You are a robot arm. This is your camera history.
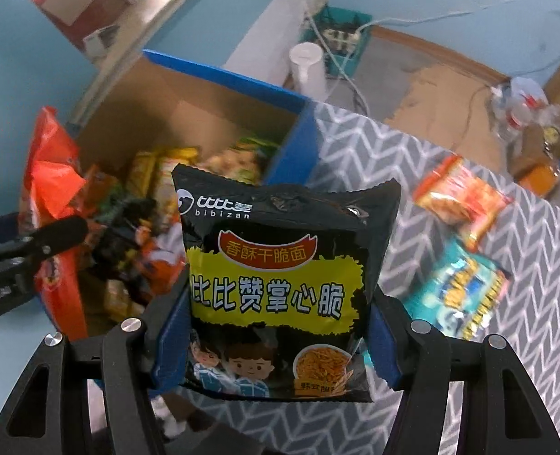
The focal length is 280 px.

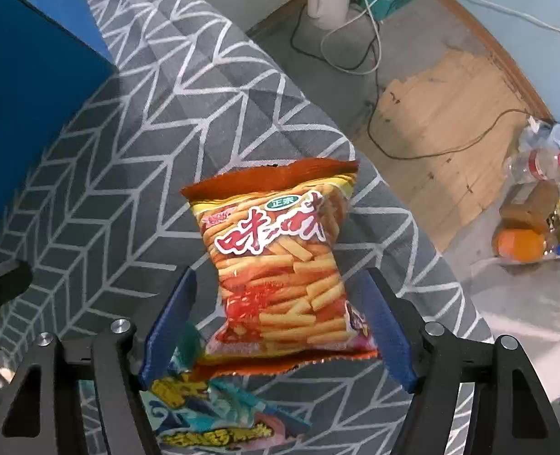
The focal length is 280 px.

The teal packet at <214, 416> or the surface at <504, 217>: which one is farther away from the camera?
the surface at <504, 217>
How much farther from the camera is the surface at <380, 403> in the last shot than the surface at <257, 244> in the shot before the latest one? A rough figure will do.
5 cm
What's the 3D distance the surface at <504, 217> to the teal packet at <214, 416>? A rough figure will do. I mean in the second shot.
about 103 cm
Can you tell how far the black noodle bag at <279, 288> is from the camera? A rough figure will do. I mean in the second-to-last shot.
about 9 cm
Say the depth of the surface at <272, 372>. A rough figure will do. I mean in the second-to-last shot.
about 9 cm
